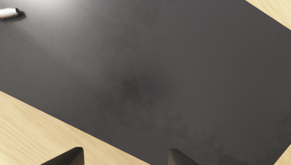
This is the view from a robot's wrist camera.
Measured from the camera, the plug at [9, 12] is 16.0 centimetres away.
The distance from the camera to point [28, 37] is 17.3 centimetres.
Point [225, 138] appears at a camera distance of 19.9 centimetres.
Point [120, 48] and the plug at [9, 12] are 11.4 centimetres apart.
Point [168, 102] appears at a camera distance of 18.9 centimetres.
Going straight from point [225, 138] to point [68, 18] covers 22.7 centimetres.
